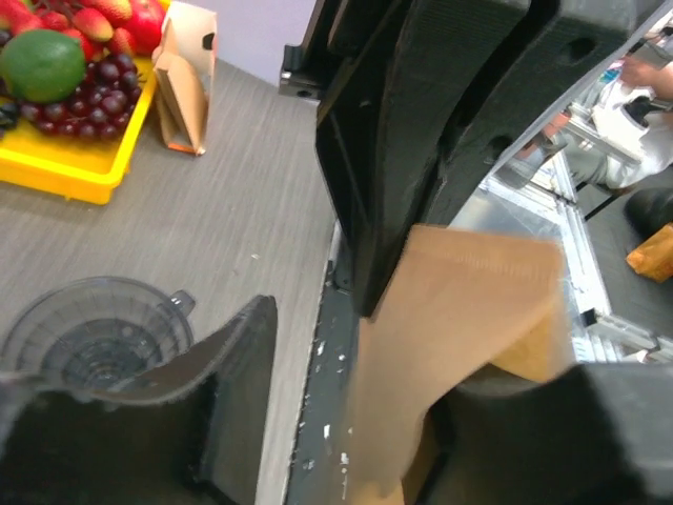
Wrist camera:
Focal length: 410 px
Prompt: Along the approach direction, how far is the yellow tray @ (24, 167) past the fingertips? A rough figure will do. Don't use digits.
Response: Twenty-four centimetres.

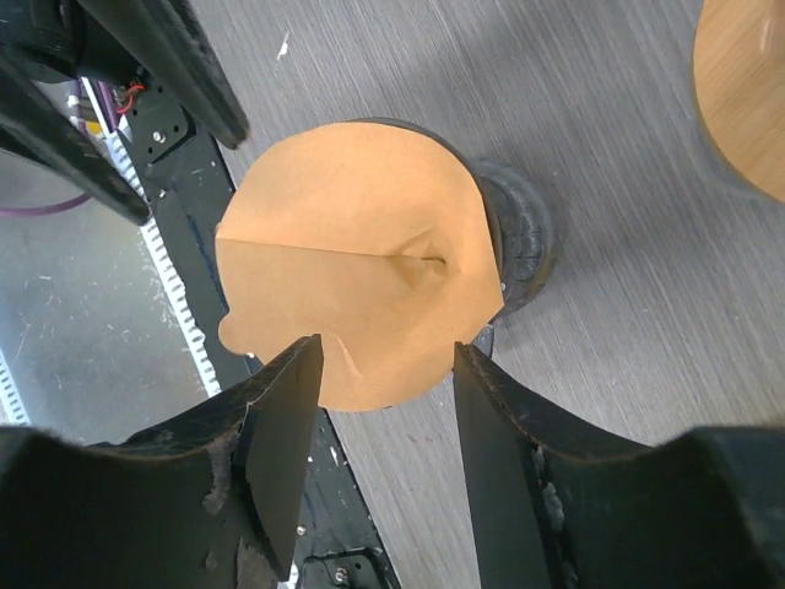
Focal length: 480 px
Prompt: Along the approach direction, how far is the brown paper coffee filter @ (352, 239) past the fingertips? A rough figure will do. Don't use digits.
Response: Five centimetres.

